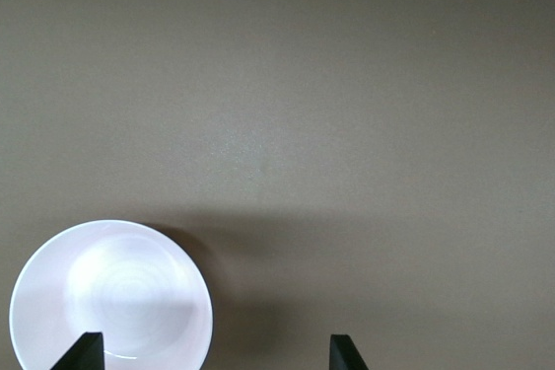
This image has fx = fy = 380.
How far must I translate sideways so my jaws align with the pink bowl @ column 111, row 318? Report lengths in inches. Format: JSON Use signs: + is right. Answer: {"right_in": -3.2}
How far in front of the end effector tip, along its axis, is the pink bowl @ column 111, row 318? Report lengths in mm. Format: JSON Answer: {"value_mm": 102}
